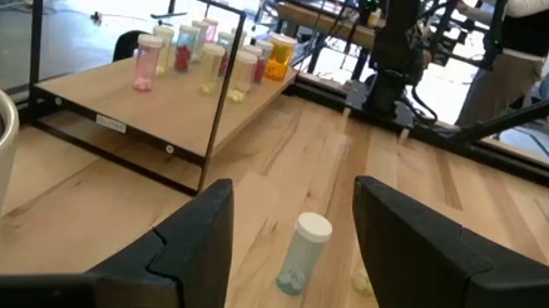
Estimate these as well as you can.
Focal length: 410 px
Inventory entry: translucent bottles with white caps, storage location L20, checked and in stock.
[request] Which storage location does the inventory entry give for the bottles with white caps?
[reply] The bottles are listed at storage location L20.
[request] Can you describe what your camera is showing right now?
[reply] Two black gripper fingers are over a wooden table with a white-capped translucent bottle between them, while more capped bottles in several colours stand on a black-framed wooden shelf behind.
[request] I need the width of the bluish bottle at 302,253.
[reply] It measures about 0.022 metres.
[request] What's the range from the camera to the bluish bottle at 302,253?
[reply] It's about 0.304 metres away.
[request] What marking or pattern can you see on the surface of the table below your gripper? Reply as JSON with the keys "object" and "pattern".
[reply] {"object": "table", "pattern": "wood grain"}
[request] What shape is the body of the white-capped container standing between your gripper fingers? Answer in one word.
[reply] Cylindrical
